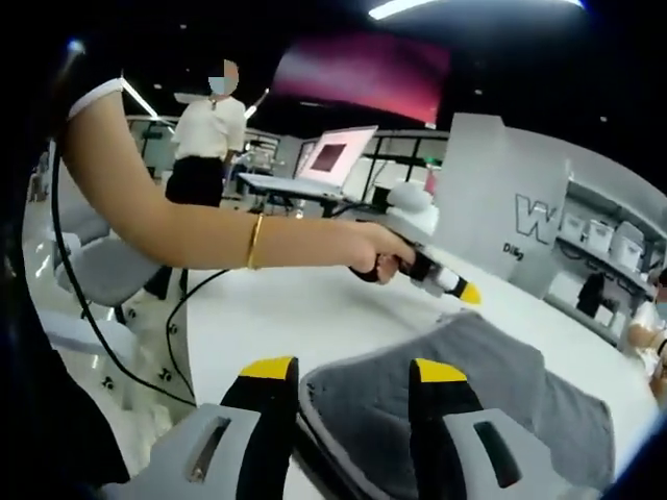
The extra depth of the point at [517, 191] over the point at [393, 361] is 182.5 centimeters.
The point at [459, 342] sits 22.6 centimeters from the camera.
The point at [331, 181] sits 65.1 centimeters from the camera.
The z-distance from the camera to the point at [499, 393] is 14.6 centimeters.
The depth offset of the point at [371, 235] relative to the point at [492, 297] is -26.5 centimeters.
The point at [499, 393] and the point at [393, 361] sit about 12.7 centimeters from each other.
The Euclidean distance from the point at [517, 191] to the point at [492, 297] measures 243.6 centimeters.
